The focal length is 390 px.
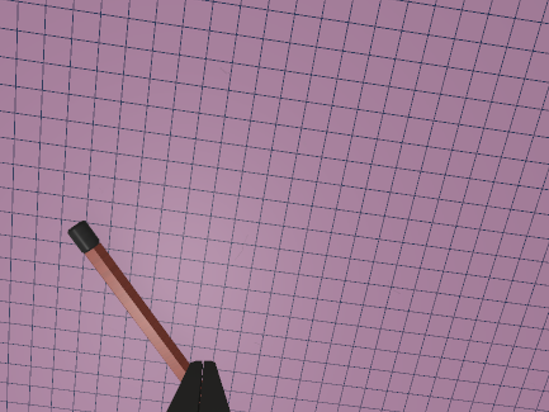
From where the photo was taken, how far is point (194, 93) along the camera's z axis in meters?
0.167

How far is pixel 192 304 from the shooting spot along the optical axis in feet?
0.628

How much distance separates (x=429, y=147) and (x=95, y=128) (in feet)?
0.494

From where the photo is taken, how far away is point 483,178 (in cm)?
19.5

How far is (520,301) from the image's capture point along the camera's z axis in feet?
0.700

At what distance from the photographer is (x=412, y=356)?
0.214 metres

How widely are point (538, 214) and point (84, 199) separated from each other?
21.3 cm

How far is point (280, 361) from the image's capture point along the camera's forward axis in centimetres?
20.5

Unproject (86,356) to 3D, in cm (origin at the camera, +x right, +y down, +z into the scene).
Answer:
(-9.7, 7.7, 19.1)

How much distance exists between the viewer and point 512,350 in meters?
0.220

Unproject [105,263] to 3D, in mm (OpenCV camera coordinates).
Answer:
(-78, 26, 172)

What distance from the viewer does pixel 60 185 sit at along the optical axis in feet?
0.553

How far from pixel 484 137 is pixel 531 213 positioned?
4.5 centimetres
